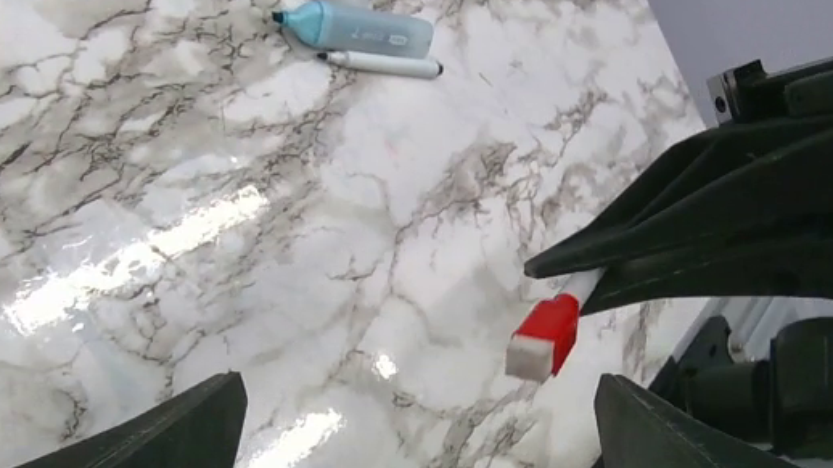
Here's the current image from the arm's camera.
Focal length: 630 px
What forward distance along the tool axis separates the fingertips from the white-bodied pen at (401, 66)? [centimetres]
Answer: The white-bodied pen at (401, 66) is 26.7 cm ahead.
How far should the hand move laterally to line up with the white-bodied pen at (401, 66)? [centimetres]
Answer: Just about 2.0 cm left.
